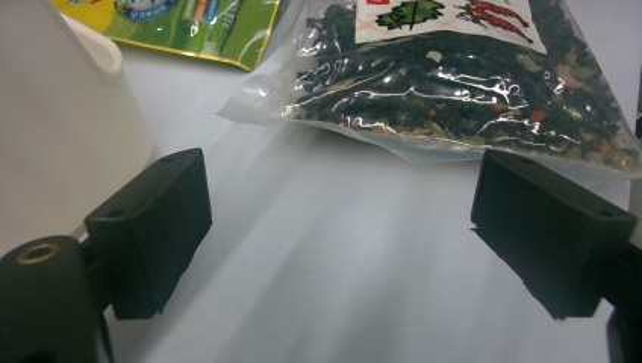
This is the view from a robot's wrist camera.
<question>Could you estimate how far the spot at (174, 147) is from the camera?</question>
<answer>159 millimetres</answer>
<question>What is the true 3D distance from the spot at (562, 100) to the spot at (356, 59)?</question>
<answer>98 millimetres</answer>
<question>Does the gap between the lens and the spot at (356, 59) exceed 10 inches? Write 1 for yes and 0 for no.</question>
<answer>0</answer>
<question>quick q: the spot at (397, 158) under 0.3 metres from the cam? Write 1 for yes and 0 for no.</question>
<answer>1</answer>
